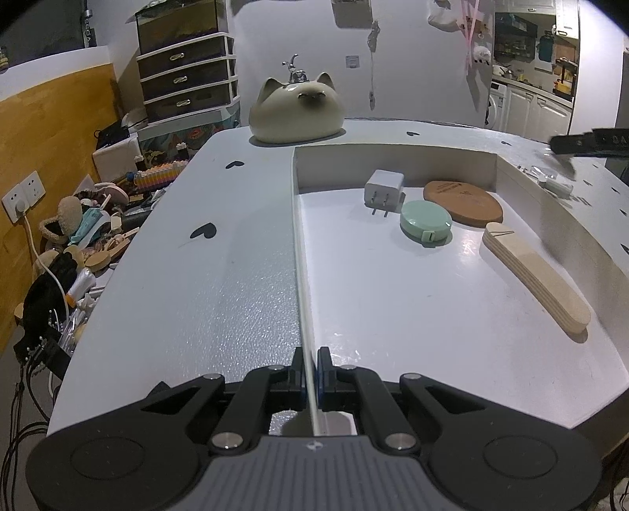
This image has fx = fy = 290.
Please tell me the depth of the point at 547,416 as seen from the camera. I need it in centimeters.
12.6 centimeters
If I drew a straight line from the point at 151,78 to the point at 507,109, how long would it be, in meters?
2.820 meters
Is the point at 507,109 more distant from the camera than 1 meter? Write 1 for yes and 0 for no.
1
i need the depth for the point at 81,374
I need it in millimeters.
164 millimeters
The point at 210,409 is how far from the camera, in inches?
3.0 inches
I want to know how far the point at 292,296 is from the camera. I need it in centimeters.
21.3 centimeters
